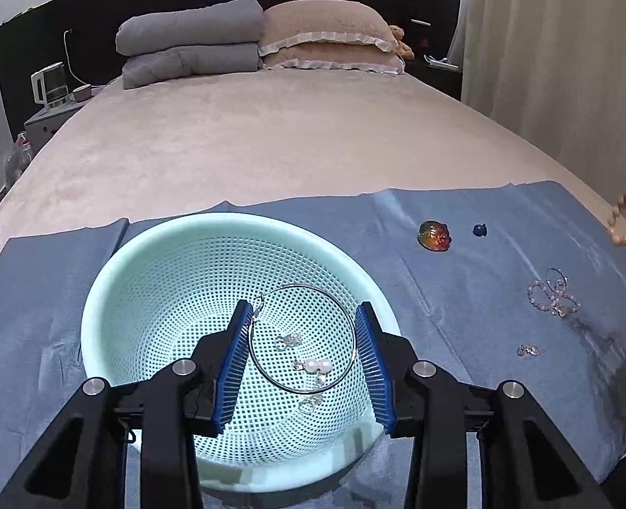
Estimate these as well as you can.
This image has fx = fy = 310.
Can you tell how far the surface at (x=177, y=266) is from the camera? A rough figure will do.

9 inches

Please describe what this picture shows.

A two-jawed gripper holds a metal ring above a perforated basket on a bed, with several small ornaments lying on a cloth nearby.

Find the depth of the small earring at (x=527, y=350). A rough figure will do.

10 inches

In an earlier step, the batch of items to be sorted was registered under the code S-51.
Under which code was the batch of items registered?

S-51

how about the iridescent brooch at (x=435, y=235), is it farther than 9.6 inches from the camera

yes

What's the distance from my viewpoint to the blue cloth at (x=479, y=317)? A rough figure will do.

12 inches

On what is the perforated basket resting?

On the blue cloth

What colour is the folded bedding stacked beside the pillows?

The folded bedding is grey.

